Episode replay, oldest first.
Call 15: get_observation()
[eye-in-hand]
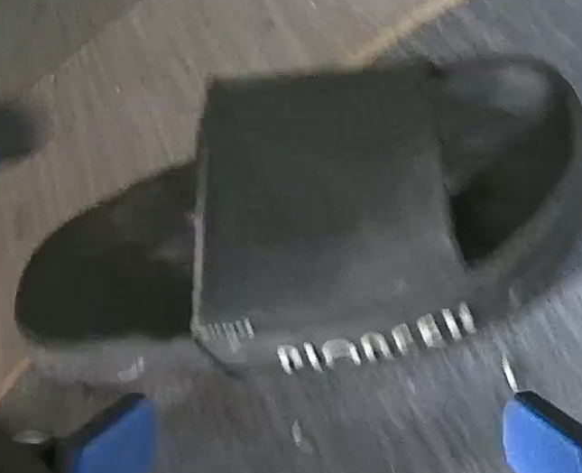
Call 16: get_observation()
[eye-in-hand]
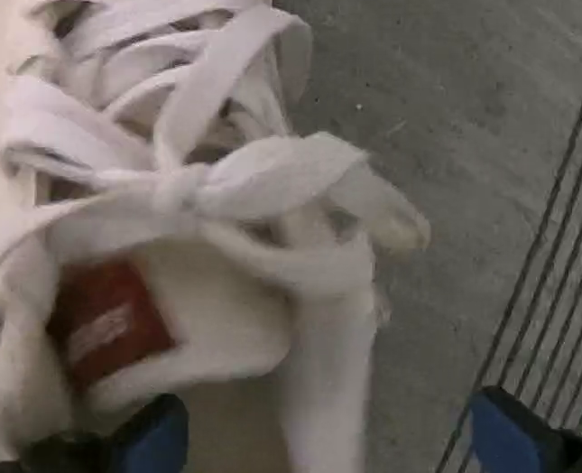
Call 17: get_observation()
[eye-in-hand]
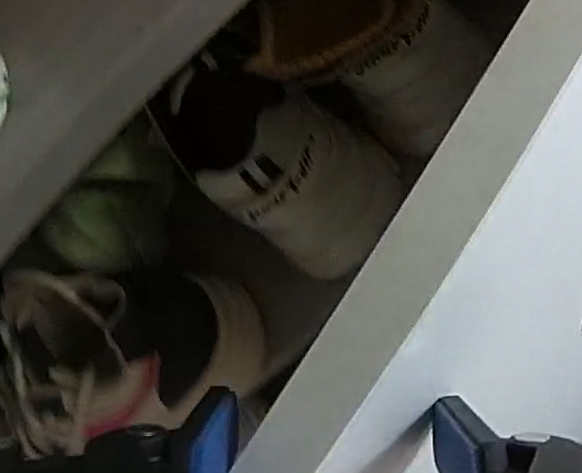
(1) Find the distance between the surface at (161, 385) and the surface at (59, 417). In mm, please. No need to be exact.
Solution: Roughly 68 millimeters in a straight line.
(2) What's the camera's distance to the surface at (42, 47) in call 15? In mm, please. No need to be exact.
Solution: Estimated at 525 millimeters.
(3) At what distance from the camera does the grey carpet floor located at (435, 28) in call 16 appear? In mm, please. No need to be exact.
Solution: The camera is 241 millimeters from the grey carpet floor located at (435, 28) in call 16.
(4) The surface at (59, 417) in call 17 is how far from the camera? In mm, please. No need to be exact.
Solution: Maybe 374 millimeters.
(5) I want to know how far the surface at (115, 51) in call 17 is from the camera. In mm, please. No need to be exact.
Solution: Somewhere near 239 millimeters.
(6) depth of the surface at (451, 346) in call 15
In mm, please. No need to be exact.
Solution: 259 millimeters from the camera.
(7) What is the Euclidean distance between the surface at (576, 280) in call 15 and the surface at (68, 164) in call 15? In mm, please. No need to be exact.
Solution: Close to 321 millimeters.
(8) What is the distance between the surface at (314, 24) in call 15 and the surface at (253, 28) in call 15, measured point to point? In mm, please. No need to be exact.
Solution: It's about 44 millimeters.
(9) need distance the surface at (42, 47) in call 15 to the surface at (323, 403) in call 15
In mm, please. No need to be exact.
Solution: Somewhere around 407 millimeters.
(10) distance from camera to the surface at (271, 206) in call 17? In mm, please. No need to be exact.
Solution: 388 millimeters.
